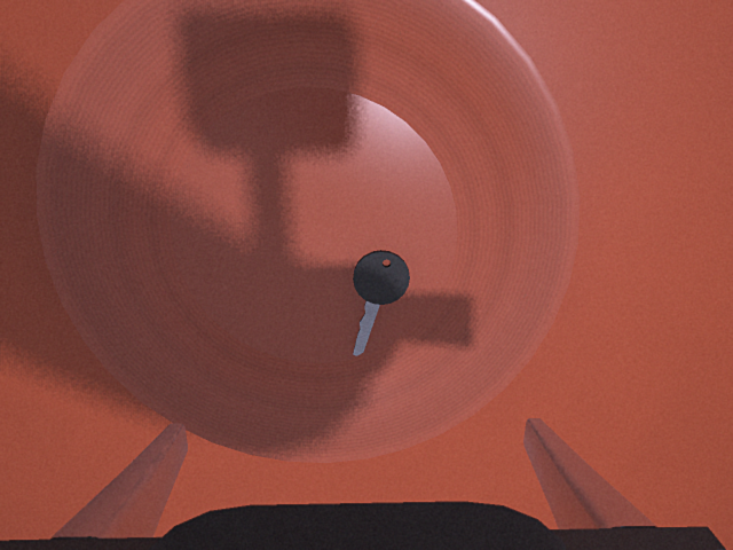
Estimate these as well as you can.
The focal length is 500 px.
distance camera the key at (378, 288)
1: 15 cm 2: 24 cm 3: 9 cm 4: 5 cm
2
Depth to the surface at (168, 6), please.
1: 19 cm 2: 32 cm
1
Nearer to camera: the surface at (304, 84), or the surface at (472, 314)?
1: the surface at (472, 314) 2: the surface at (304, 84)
2
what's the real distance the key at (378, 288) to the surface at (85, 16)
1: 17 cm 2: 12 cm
1
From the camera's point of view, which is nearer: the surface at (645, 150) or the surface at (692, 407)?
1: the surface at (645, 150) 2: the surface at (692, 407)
1
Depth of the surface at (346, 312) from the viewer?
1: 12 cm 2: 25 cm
2
